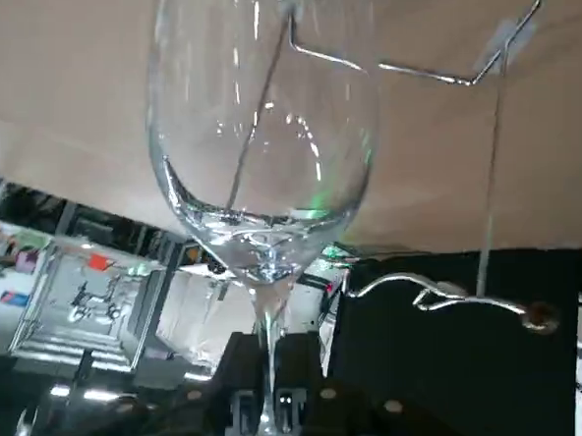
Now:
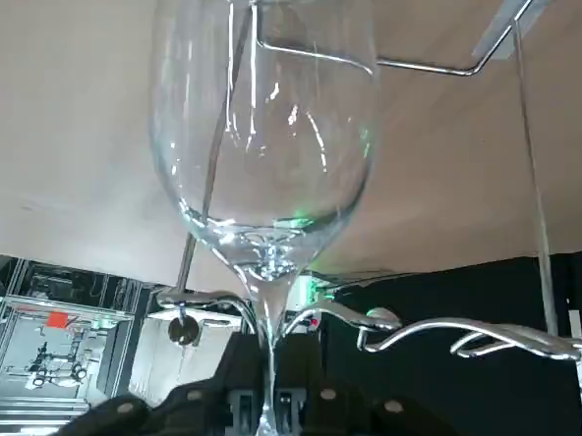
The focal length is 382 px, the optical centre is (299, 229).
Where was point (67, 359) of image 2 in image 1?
[103, 300]
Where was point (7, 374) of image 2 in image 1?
[51, 306]
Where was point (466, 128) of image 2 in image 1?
[470, 126]
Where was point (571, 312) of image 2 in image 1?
[581, 307]
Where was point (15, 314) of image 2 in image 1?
[60, 253]
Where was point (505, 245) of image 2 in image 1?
[513, 234]
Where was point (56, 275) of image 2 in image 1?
[99, 220]
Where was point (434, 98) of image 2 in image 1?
[441, 99]
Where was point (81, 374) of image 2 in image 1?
[115, 314]
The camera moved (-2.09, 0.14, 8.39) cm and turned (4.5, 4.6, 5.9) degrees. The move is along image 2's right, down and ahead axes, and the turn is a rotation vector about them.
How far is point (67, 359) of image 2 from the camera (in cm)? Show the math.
Match in image 1: (103, 300)
Lens distortion: small
Without the rotation = (103, 300) rotated by (-4.5, -4.6, -5.9) degrees = (69, 359)
Shift in x = 69 - 67 = 2 px, too small to triangulate
Depth by eye ≈ 437.7 cm
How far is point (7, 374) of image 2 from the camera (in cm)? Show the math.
Match in image 1: (51, 306)
Lens distortion: small
Without the rotation = (51, 306) rotated by (-4.5, -4.6, -5.9) degrees = (10, 372)
Shift in x = 10 - 7 = 3 px, too small to triangulate
Depth by eye ≈ 397.6 cm
